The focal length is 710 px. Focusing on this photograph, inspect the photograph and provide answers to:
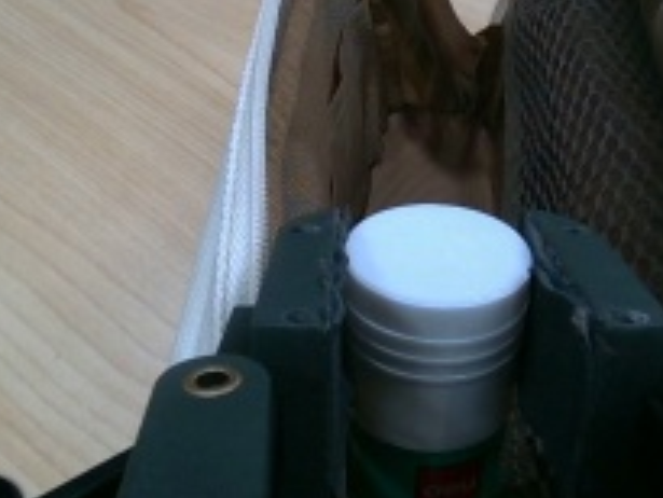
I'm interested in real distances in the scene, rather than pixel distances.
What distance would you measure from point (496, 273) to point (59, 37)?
26.0 centimetres

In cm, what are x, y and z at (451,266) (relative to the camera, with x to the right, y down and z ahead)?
(1.5, 0.2, 8.9)

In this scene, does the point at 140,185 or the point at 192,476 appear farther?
the point at 140,185

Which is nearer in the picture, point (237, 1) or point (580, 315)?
point (580, 315)

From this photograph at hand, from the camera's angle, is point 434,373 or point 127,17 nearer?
point 434,373

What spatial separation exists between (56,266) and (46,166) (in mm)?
45

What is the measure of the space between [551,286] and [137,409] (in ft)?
0.472

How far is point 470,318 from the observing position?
8.4 cm

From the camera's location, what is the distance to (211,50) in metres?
0.283

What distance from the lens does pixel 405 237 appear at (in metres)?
0.094

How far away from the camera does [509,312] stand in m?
0.086

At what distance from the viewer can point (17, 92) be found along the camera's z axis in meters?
0.274

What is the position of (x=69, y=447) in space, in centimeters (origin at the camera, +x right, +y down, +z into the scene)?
(-6.9, 5.2, 19.1)

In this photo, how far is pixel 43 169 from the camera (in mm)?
250

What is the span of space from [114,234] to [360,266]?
0.527 feet

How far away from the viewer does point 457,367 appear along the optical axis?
0.286 ft

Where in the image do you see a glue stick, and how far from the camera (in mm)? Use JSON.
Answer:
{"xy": [434, 308], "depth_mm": 84}

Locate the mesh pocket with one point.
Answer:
(612, 114)

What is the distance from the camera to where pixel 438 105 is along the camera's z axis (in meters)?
0.232
